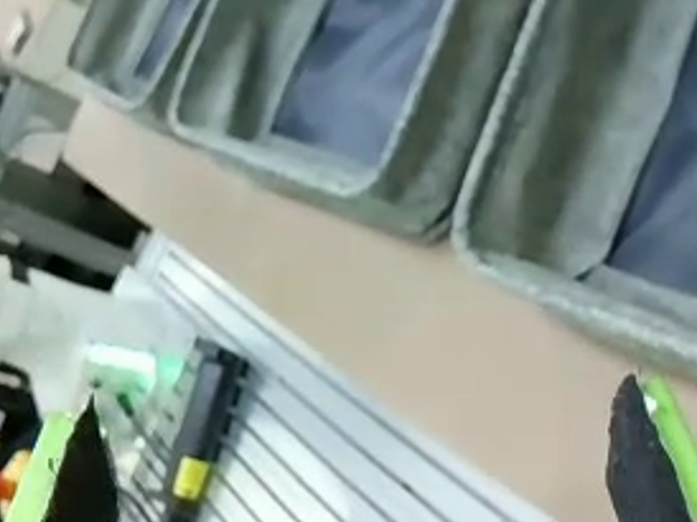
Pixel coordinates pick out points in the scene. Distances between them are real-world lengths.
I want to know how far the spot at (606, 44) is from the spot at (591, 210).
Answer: Approx. 3.5 inches
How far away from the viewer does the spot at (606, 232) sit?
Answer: Approx. 18.6 inches
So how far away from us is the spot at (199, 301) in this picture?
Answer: Approx. 41.6 inches
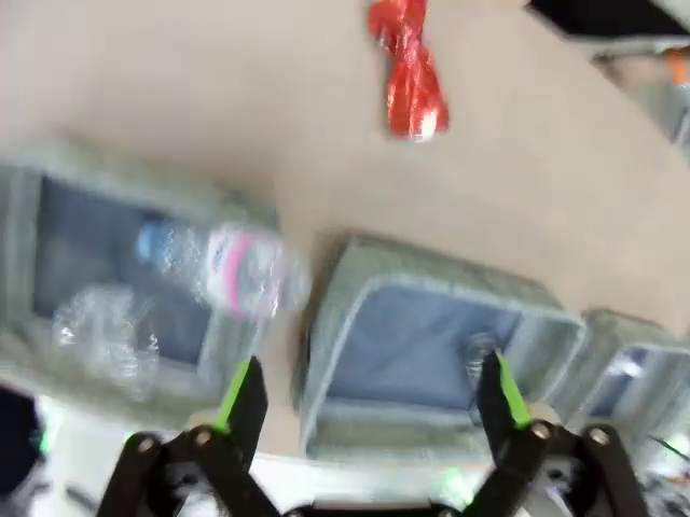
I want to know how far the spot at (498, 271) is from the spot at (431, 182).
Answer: Approx. 5.3 inches
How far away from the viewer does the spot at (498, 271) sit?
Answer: Approx. 16.6 inches
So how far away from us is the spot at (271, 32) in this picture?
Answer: Approx. 11.6 inches
